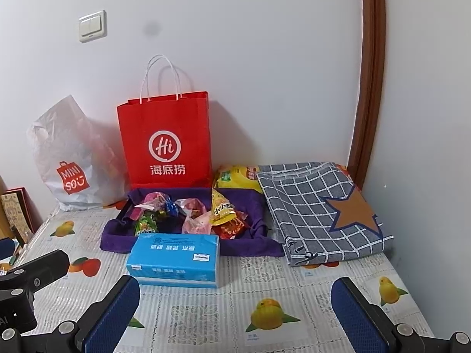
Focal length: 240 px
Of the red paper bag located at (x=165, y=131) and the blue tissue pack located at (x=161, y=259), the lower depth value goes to the blue tissue pack.
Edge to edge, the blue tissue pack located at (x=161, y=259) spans 9.3 cm.
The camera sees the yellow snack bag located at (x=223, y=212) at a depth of 48.2 cm.
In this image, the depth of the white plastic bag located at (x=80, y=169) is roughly 52.3 cm.
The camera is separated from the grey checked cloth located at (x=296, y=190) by 62.2 cm.
